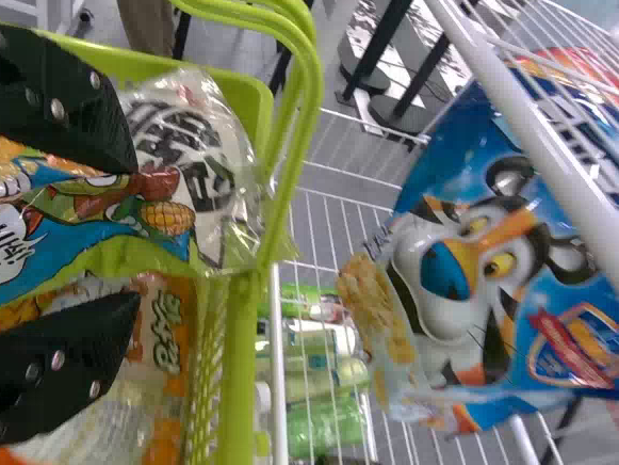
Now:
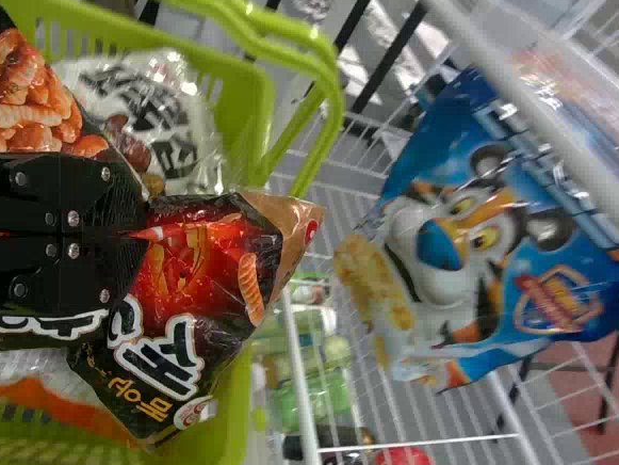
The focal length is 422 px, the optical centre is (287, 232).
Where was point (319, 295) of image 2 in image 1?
[338, 314]
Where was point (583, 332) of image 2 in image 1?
[613, 387]
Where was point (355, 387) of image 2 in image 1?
[371, 416]
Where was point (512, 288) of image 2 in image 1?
[527, 327]
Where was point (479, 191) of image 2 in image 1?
[495, 210]
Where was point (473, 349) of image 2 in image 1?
[479, 394]
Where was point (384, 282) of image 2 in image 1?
[384, 308]
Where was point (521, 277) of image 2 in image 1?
[538, 315]
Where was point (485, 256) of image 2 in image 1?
[497, 286]
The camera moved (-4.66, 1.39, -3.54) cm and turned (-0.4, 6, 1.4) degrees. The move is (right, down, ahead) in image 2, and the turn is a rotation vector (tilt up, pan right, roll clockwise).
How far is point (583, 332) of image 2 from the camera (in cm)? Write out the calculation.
In image 1: (613, 387)
Lens distortion: small
With the camera's turn undone = (613, 387) rotated by (0.4, -6, -1.4) degrees = (550, 366)
Parallax in y = 366 - 332 = 34 px
Pixels from centre = 366 - 232 = 134 px
Depth = (focal length * move down - pixels from centre * move ahead) / parallax = (422 * 1.39 - 134 * (-3.54)) / 34 = (586.58 - (-474.36)) / 34 = 1060.94 / 34 = 31.2 cm
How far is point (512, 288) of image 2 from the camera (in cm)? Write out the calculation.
In image 1: (527, 327)
Lens distortion: small
With the camera's turn undone = (527, 327) rotated by (0.4, -6, -1.4) degrees = (473, 314)
Parallax in x = 473 - 512 = -39 px
Pixels from centre = 473 - 287 = 186 px
Depth = (focal length * move right - pixels from centre * move ahead) / parallax = (422 * (-4.66) - 186 * (-3.54)) / (-39) = (-1966.52 - (-658.44)) / (-39) = -1308.08 / (-39) = 33.5 cm
